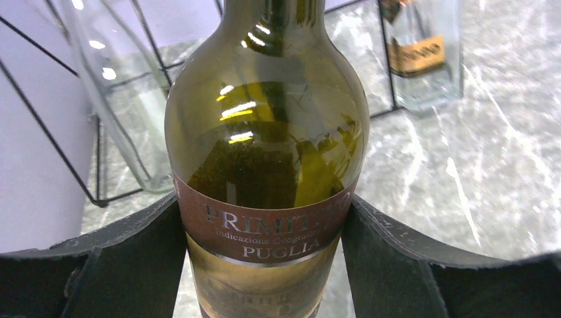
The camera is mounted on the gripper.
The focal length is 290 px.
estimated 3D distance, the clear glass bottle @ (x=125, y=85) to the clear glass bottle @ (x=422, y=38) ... 12.8 inches
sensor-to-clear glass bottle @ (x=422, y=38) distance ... 11.6 inches
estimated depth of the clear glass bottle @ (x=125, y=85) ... 12.6 inches
